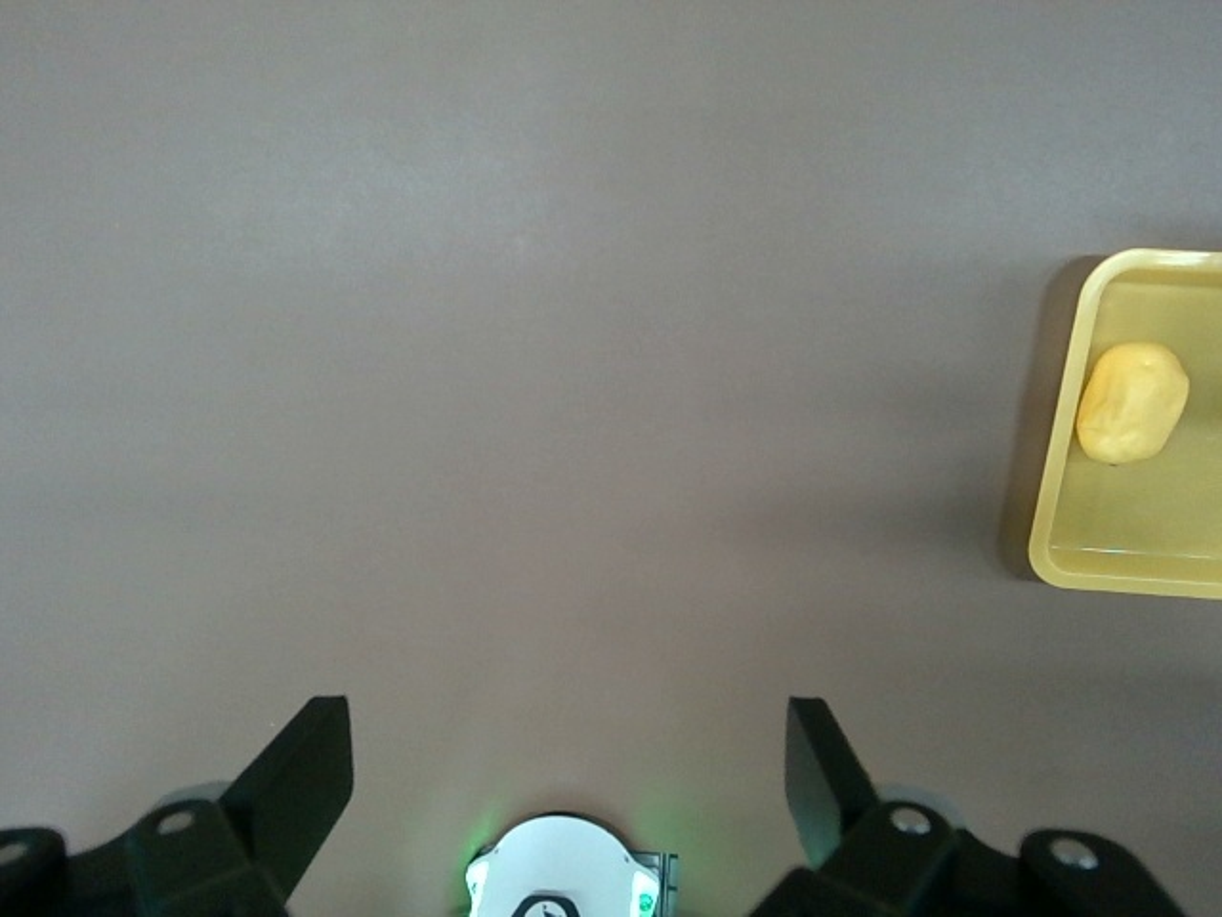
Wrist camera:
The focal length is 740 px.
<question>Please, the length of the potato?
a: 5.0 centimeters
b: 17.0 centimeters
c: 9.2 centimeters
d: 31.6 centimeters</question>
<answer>c</answer>
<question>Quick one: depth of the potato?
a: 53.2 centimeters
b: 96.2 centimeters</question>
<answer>a</answer>
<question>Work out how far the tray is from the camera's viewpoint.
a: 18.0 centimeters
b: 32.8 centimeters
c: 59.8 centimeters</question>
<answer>c</answer>
